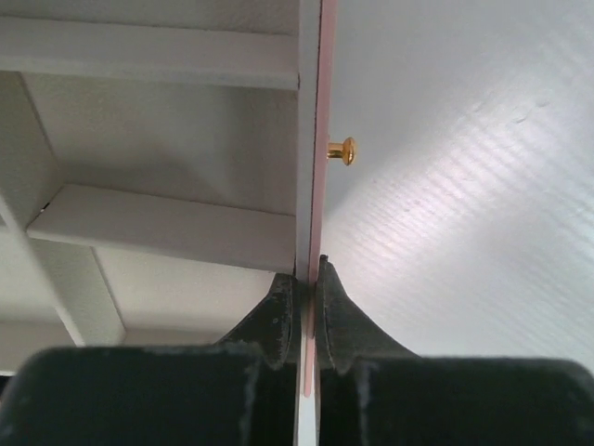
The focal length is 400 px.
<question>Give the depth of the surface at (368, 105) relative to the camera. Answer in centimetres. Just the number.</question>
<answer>13</answer>
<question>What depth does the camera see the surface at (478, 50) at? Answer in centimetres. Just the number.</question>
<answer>11</answer>
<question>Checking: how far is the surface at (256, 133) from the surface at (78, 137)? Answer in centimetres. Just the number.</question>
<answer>6</answer>
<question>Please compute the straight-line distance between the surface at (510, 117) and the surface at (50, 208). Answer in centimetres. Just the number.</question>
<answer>15</answer>
